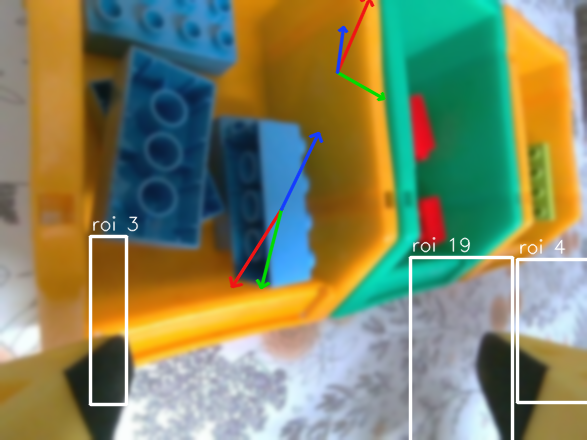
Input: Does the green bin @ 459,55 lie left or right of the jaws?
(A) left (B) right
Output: (B) right
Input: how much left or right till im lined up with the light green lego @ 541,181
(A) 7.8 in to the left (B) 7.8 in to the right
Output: (B) 7.8 in to the right
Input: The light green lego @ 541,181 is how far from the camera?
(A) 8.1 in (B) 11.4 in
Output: (B) 11.4 in
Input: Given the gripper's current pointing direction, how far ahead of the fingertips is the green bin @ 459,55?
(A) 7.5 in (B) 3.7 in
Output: (A) 7.5 in
